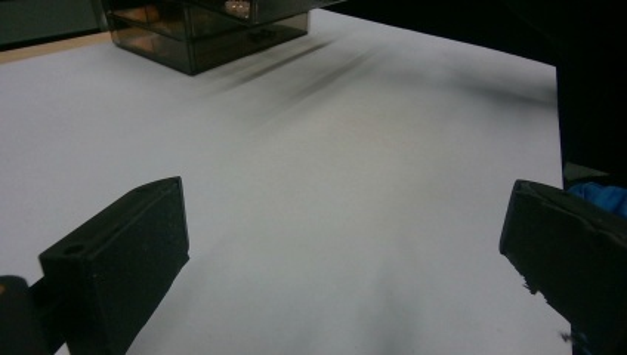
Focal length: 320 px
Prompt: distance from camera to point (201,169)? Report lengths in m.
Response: Maybe 0.226m.

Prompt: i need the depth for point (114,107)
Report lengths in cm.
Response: It's about 27.9cm away.

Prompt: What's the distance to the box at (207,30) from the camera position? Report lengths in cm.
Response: Depth: 33.0cm.

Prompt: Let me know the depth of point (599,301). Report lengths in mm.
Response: About 64mm from the camera.

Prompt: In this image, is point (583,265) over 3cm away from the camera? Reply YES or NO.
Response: YES

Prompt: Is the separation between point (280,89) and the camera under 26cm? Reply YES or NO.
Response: NO

